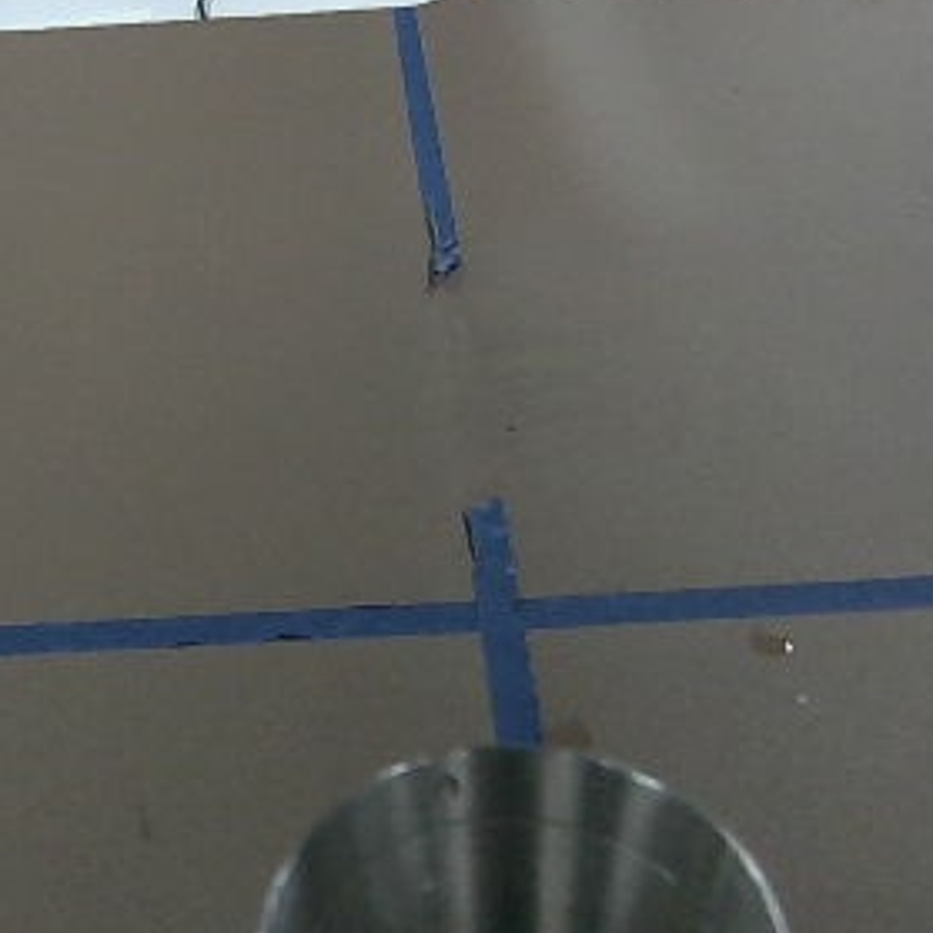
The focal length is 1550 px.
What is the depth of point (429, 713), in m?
0.32
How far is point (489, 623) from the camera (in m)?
0.35
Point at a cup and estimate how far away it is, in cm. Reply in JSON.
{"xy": [506, 907], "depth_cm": 16.6}
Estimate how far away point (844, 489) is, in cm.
38.0
